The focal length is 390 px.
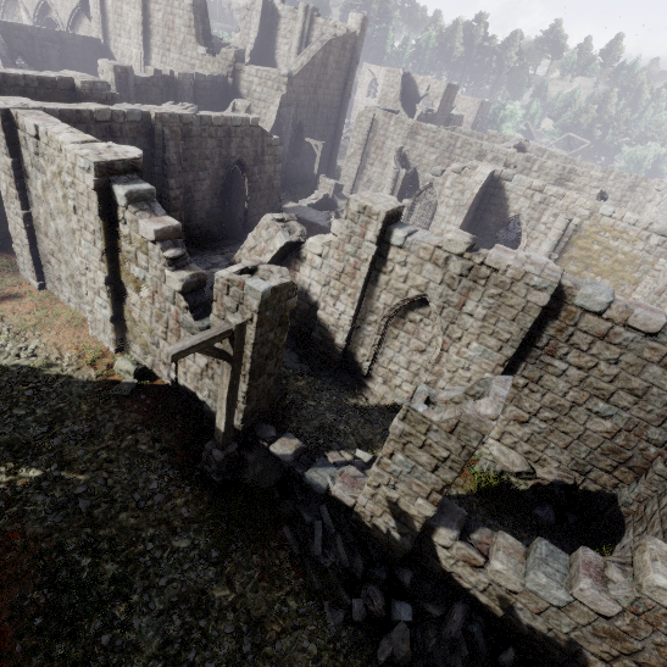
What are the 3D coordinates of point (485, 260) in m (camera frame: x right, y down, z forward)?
(3.94, -1.92, 10.23)

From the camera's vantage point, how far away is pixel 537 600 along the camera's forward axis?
23.9 feet

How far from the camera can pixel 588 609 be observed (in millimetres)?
6773

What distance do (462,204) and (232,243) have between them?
12.5 m

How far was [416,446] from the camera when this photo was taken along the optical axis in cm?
695

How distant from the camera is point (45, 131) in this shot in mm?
9980

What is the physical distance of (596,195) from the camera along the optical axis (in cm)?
2315

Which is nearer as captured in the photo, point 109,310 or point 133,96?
point 109,310

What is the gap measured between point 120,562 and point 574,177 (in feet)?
92.0

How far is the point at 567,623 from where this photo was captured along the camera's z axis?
7.13 meters

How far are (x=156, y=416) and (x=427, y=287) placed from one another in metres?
8.46

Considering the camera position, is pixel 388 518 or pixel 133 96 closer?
pixel 388 518

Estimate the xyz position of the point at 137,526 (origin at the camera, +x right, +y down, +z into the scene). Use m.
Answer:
(-4.18, 4.07, 8.28)

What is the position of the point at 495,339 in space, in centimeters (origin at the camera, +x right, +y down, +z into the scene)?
(431, 14, 1059)

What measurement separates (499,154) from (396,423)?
78.8ft

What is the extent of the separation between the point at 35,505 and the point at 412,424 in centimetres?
795

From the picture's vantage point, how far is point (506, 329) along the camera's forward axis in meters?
10.3

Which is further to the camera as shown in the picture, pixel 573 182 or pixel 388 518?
pixel 573 182

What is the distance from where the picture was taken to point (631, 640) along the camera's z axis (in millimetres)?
6587

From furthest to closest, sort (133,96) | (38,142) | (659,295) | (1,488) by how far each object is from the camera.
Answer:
(133,96), (659,295), (38,142), (1,488)

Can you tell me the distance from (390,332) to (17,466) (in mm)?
10466

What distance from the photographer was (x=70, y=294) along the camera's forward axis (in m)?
13.1

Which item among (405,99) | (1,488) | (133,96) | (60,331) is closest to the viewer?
(1,488)
